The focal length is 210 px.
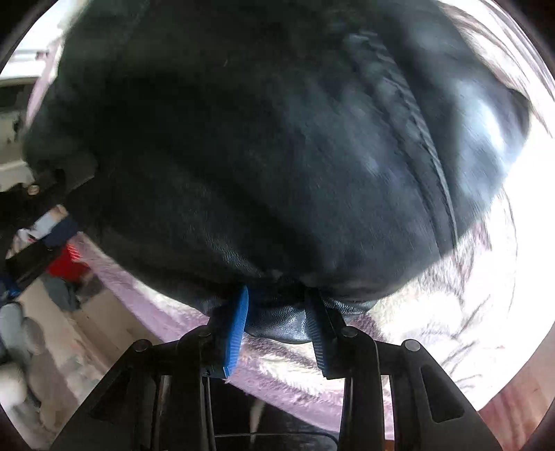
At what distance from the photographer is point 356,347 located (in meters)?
0.07

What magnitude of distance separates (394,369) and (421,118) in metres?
0.12

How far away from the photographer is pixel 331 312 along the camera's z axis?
0.09 metres

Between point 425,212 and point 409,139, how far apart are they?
0.133 ft

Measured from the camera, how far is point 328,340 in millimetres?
76

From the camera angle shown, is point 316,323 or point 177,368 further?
point 316,323

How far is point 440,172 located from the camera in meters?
0.09

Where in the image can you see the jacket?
[260, 156]

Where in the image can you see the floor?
[112,319]

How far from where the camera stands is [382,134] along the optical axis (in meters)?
0.09

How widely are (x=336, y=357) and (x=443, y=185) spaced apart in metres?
0.10

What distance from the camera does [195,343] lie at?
0.227ft

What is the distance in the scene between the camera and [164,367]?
0.06m

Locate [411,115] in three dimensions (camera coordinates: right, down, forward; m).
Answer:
(0.067, -0.059, 0.079)

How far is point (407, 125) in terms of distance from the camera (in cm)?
8.2

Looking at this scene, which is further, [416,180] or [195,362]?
[416,180]

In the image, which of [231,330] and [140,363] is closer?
[140,363]

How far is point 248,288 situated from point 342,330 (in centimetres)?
6.0

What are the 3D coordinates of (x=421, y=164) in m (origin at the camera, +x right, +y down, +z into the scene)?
(0.075, -0.036, 0.087)
